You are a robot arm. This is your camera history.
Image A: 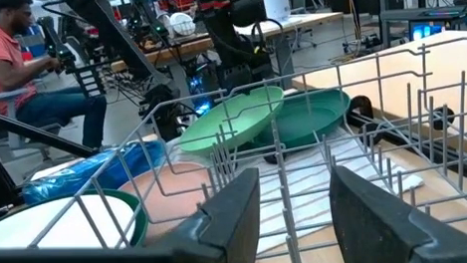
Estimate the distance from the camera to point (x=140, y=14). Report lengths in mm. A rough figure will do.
2318 millimeters.
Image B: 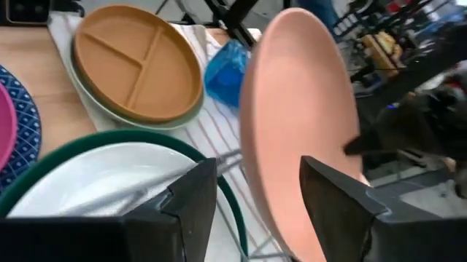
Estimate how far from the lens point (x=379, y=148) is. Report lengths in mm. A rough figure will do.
248 millimeters.
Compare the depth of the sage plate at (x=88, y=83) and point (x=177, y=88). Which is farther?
Point (x=177, y=88).
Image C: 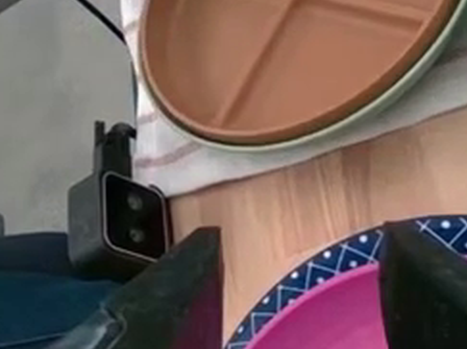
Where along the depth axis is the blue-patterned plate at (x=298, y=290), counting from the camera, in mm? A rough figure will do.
262 millimeters.
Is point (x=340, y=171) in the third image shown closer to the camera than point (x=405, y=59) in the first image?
Yep.
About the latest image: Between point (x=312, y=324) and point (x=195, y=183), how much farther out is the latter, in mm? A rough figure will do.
90 millimeters.
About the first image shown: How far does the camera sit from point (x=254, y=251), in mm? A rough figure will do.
94 millimeters.
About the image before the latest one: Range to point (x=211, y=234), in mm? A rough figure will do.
295 millimeters.
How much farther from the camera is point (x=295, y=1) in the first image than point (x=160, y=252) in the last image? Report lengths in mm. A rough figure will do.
4445 millimeters.
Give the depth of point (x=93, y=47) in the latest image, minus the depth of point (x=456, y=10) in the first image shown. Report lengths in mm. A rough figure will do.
-1087 millimeters.
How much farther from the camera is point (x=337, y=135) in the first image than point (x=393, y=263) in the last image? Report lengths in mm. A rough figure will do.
532 millimeters.
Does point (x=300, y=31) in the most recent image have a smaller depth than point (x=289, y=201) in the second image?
Nope.
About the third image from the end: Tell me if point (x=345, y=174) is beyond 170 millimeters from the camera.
Nope.
